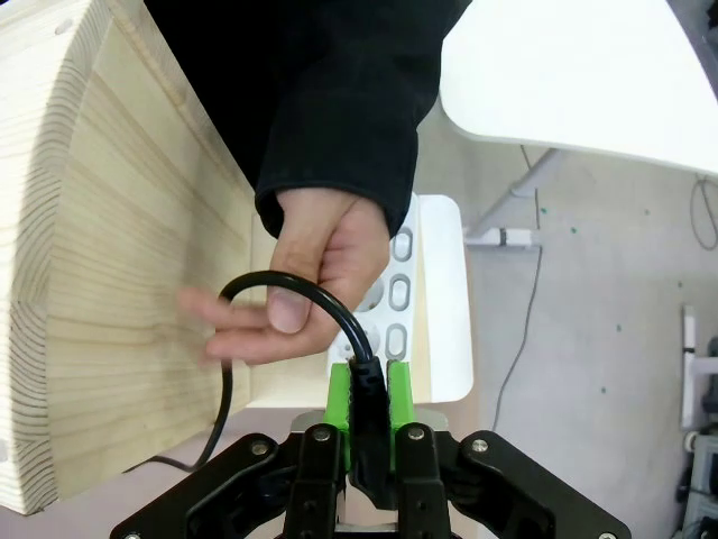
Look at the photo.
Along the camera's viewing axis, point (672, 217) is 138 cm out.
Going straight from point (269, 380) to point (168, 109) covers 25 cm.
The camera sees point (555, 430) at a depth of 123 cm.
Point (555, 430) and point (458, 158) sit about 103 cm from each other.
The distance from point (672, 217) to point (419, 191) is 115 cm.
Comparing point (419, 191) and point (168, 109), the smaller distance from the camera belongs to point (168, 109).
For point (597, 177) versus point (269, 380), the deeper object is point (597, 177).
